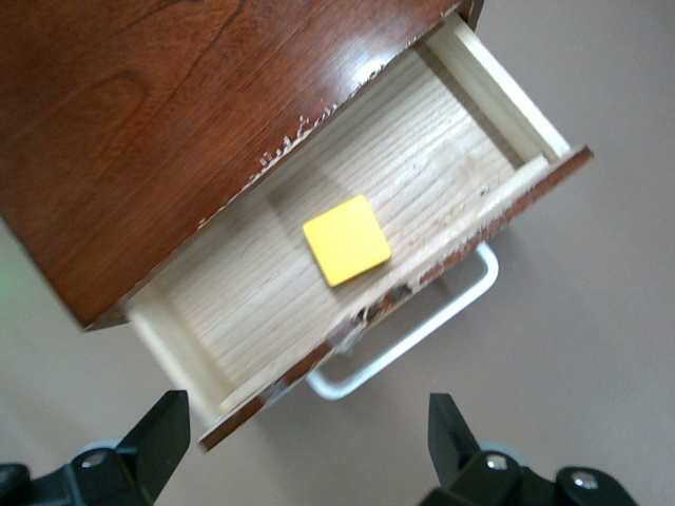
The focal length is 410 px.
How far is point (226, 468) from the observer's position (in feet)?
1.57

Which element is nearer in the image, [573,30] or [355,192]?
[355,192]

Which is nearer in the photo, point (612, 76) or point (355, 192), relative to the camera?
point (355, 192)

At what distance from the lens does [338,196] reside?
33.9 centimetres

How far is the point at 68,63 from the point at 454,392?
45.0 centimetres

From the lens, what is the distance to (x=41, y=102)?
28.1cm

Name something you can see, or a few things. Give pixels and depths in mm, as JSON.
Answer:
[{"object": "block", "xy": [347, 238], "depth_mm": 288}]

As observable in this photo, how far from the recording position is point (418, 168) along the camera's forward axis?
0.33 m

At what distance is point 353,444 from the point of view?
1.495ft

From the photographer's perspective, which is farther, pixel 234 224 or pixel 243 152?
pixel 234 224

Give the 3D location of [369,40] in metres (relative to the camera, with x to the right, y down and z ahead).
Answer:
(0.018, -0.132, 0.249)

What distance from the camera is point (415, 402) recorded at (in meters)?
0.45

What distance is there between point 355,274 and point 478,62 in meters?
0.17

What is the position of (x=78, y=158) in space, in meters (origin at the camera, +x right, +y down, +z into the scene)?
(-0.179, -0.066, 0.276)

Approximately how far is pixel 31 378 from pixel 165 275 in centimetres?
32.0

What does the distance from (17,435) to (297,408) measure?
371mm

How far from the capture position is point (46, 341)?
0.51m

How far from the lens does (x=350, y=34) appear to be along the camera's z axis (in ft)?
0.82
